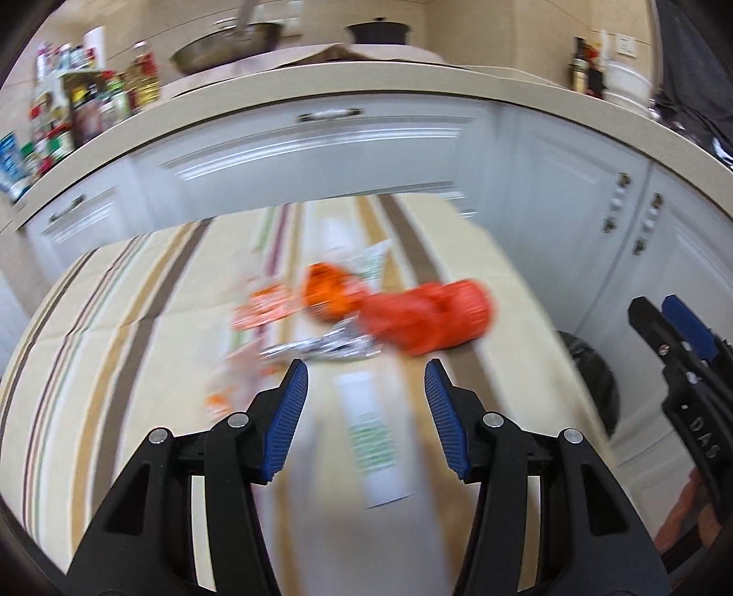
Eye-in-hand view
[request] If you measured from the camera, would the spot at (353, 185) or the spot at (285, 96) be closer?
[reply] The spot at (285, 96)
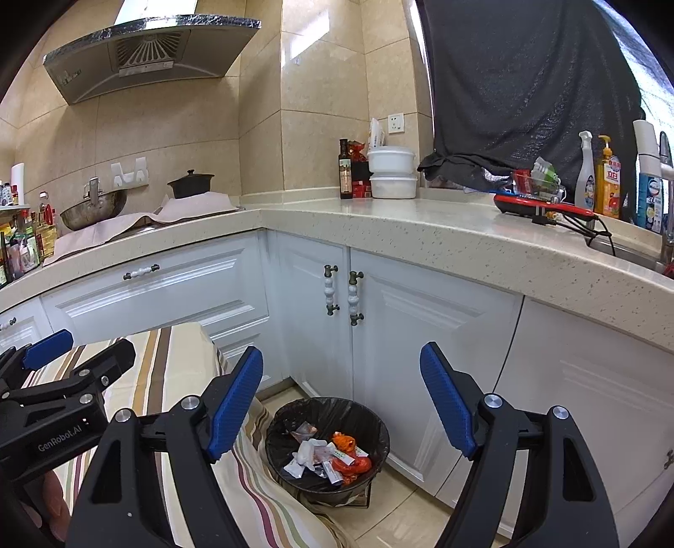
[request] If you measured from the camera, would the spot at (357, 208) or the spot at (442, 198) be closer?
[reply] The spot at (357, 208)
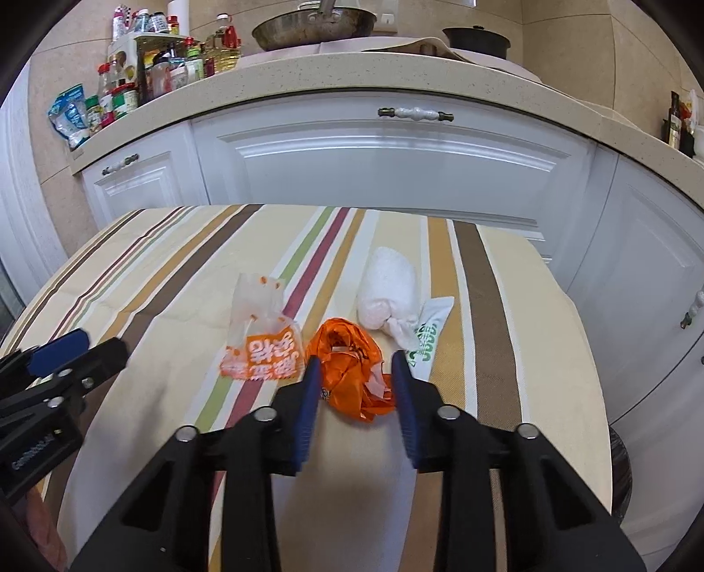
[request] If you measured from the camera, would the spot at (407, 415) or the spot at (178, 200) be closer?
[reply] The spot at (407, 415)
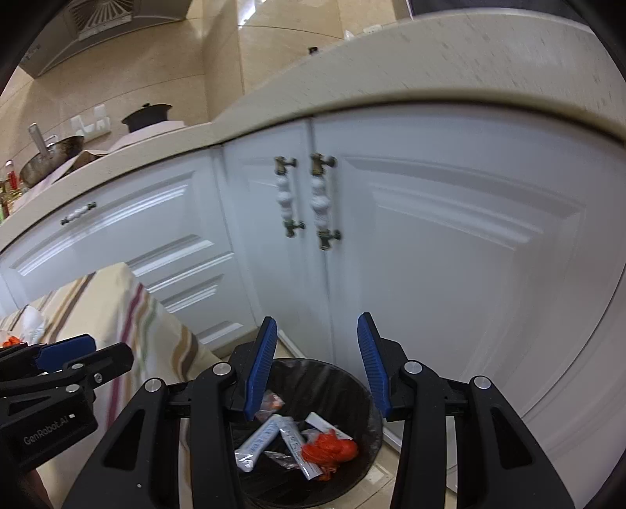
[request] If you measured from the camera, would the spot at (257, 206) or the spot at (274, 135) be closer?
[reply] The spot at (274, 135)
